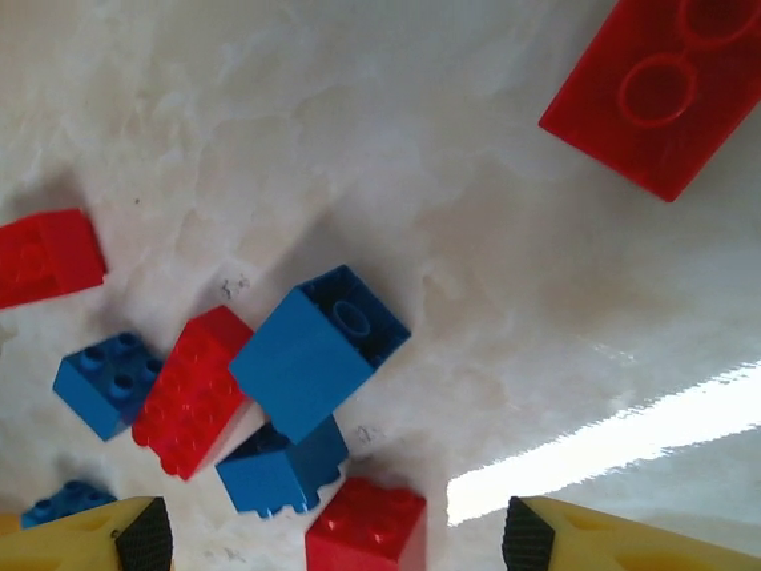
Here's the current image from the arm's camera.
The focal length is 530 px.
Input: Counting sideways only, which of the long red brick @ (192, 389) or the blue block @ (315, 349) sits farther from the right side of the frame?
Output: The long red brick
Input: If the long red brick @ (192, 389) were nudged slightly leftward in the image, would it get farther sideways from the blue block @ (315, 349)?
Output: Yes
